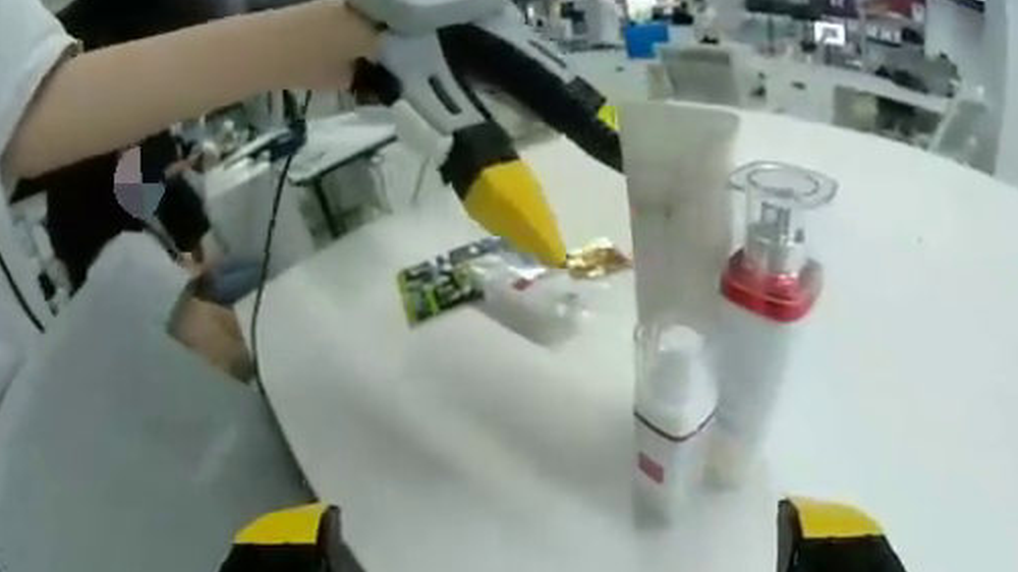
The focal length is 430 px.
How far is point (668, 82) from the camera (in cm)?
186.0
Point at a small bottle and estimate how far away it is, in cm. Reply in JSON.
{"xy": [676, 377], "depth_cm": 15.1}
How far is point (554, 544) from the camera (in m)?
0.210
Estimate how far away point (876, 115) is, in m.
2.152
